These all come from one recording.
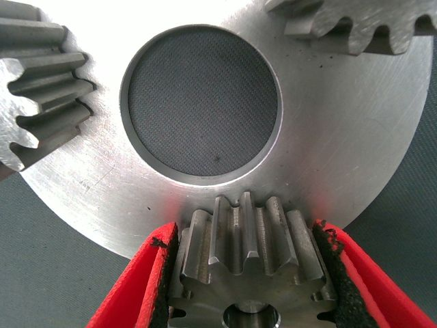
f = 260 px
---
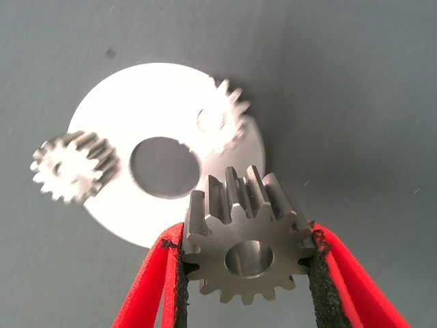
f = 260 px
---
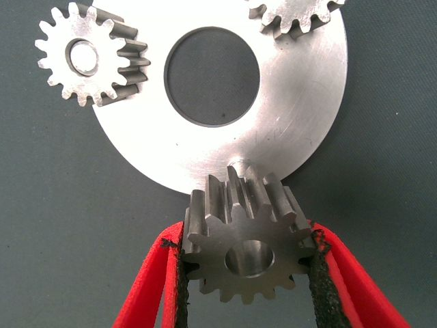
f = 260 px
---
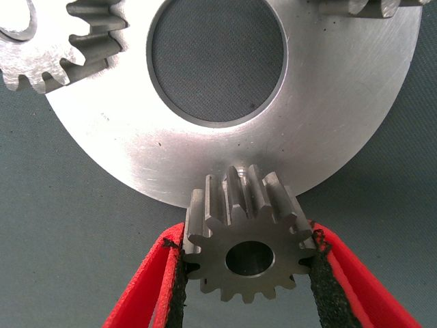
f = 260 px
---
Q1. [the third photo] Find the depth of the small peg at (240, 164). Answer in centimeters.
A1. 14.7 cm

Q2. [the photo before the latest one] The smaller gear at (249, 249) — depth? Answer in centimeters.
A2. 9.0 cm

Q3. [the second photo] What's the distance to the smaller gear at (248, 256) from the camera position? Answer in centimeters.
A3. 8.9 cm

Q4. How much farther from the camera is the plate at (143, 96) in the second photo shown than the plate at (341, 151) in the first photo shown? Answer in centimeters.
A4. 7.6 cm

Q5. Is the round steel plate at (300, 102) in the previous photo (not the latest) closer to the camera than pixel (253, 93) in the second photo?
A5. Yep

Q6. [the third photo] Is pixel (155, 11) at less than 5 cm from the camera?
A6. Nope

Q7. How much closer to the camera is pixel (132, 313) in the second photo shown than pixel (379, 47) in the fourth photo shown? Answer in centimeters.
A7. 3.0 cm

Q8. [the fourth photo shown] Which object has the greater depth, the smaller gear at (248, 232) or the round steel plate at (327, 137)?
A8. The round steel plate

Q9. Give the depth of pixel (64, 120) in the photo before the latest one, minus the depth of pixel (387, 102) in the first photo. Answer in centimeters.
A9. 7.7 cm

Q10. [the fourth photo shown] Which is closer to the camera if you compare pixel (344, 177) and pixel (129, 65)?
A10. Pixel (129, 65)

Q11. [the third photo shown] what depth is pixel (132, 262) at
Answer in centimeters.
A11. 19.0 cm

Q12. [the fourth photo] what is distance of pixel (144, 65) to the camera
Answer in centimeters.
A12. 9.5 cm

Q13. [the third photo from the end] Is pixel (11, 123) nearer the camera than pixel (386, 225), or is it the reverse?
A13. Pixel (11, 123)

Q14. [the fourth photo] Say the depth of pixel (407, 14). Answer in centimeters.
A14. 8.6 cm

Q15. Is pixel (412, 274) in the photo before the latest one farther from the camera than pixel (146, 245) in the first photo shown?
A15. Yep

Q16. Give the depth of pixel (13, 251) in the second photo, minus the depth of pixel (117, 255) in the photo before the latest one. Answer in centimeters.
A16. 2.9 cm

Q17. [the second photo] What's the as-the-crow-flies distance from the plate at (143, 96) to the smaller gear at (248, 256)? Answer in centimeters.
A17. 12.0 cm

